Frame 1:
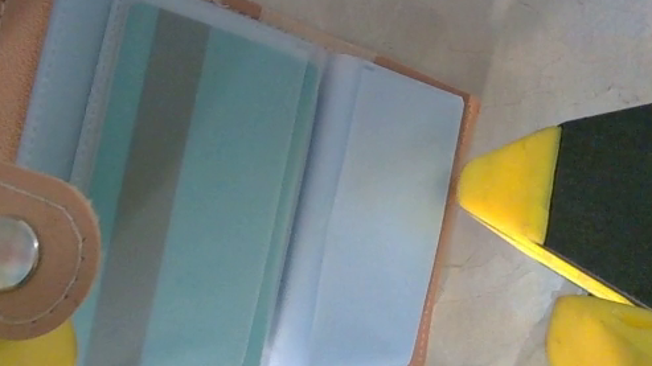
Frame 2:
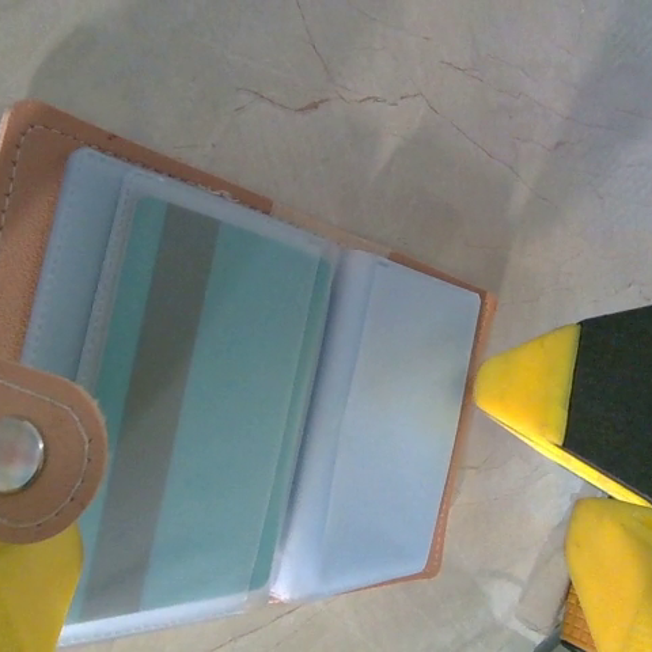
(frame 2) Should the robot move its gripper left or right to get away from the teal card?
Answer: Right
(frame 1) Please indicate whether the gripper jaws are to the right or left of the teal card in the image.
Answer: Right
